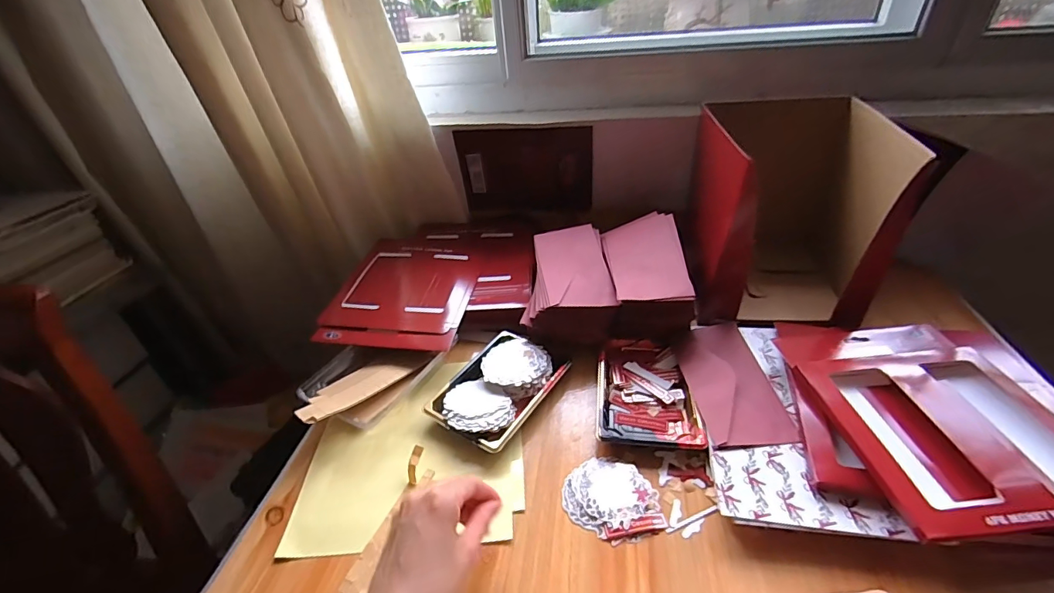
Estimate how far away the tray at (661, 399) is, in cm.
54.6
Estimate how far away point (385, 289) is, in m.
0.692
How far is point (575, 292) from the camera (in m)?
0.622
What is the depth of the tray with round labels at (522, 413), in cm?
55.6
